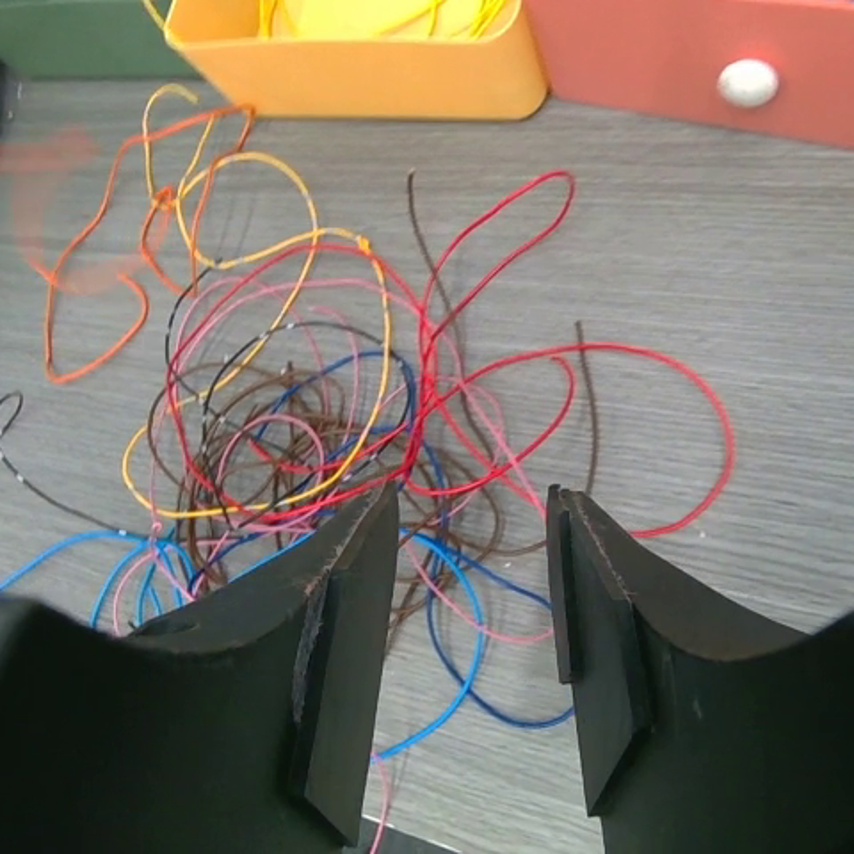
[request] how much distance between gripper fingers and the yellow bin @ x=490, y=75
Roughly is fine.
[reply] Around 9in, I'd say.
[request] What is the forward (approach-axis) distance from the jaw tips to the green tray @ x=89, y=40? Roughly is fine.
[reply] The green tray @ x=89, y=40: 13in.
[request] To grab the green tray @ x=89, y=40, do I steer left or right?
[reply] For the green tray @ x=89, y=40, it's left.
